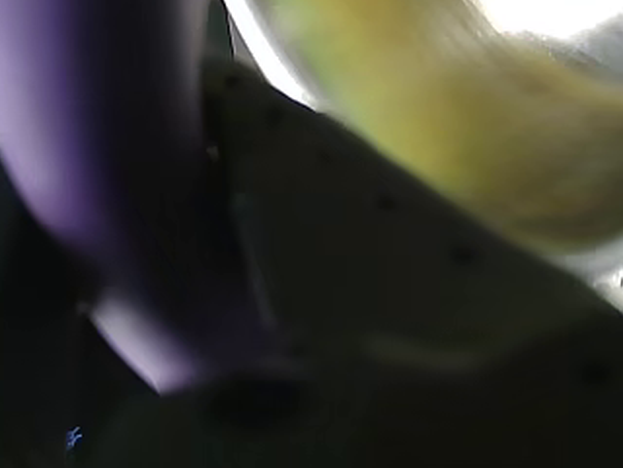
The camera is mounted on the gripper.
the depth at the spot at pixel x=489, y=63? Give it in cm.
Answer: 29.9 cm
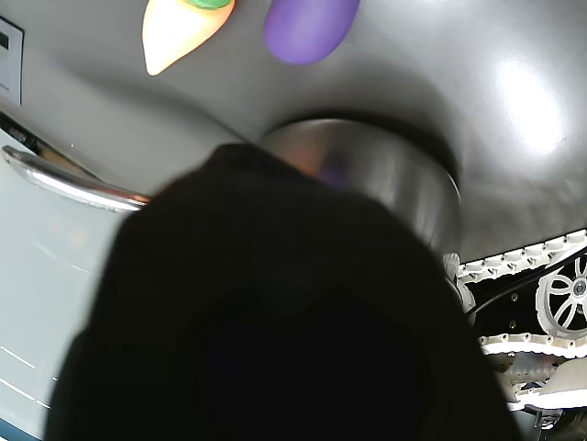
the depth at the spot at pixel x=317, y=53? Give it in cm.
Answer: 19.6 cm
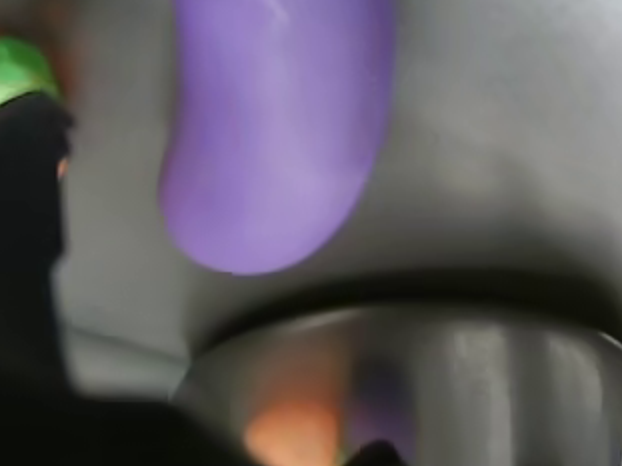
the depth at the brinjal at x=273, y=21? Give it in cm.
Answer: 14.0 cm
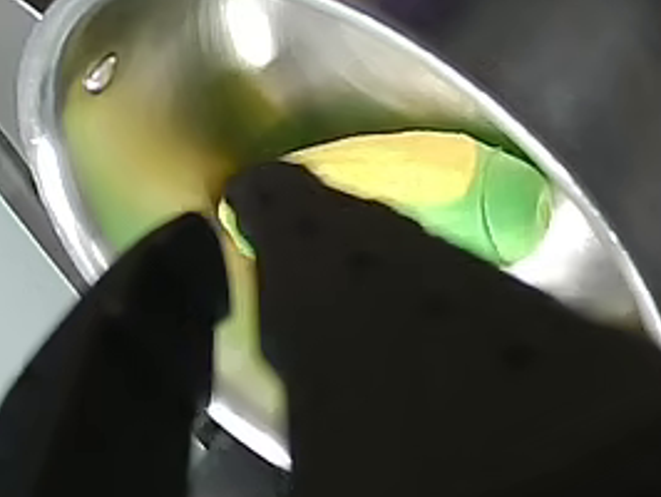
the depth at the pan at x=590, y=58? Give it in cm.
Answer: 23.0 cm
